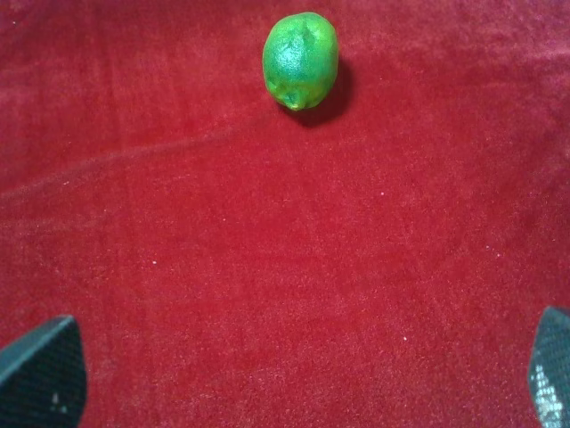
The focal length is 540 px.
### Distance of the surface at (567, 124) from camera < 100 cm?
Yes

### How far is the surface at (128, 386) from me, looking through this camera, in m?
About 0.341 m

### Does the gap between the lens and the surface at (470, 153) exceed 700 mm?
No

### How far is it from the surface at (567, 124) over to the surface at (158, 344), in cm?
About 33.7 cm

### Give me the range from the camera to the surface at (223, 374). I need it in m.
About 0.342 m

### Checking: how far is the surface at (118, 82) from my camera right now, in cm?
About 45.4 cm

